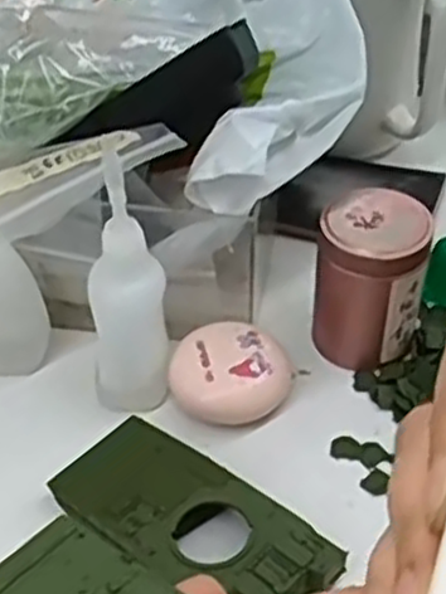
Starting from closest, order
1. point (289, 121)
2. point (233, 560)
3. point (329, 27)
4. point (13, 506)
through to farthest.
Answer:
point (233, 560)
point (13, 506)
point (289, 121)
point (329, 27)

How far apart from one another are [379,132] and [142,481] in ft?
0.819

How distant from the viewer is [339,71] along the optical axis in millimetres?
389

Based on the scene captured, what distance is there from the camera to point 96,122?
1.178 feet

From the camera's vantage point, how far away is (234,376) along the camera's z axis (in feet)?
1.164

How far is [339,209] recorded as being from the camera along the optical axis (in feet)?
1.198

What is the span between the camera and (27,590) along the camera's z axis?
0.578 ft

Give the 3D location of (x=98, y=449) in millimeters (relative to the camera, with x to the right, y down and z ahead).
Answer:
(-48, 59, 348)

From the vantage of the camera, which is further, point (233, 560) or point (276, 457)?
point (276, 457)

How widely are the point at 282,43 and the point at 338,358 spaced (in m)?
0.138

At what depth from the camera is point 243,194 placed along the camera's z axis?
14.10 inches

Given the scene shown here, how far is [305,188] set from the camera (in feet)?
1.568

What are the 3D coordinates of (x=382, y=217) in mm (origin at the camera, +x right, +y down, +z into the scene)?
(63, -32, 361)

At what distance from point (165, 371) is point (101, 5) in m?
0.174

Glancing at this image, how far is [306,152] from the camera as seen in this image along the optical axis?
36.9 cm

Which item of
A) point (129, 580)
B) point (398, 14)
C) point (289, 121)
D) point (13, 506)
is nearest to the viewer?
point (129, 580)

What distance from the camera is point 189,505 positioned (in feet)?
1.030

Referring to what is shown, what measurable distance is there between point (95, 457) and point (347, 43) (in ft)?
0.666

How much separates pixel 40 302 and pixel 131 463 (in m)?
0.087

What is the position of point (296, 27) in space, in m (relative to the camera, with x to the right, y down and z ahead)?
(0.033, -0.117, 0.406)

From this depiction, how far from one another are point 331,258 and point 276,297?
0.070m

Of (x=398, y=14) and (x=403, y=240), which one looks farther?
(x=398, y=14)
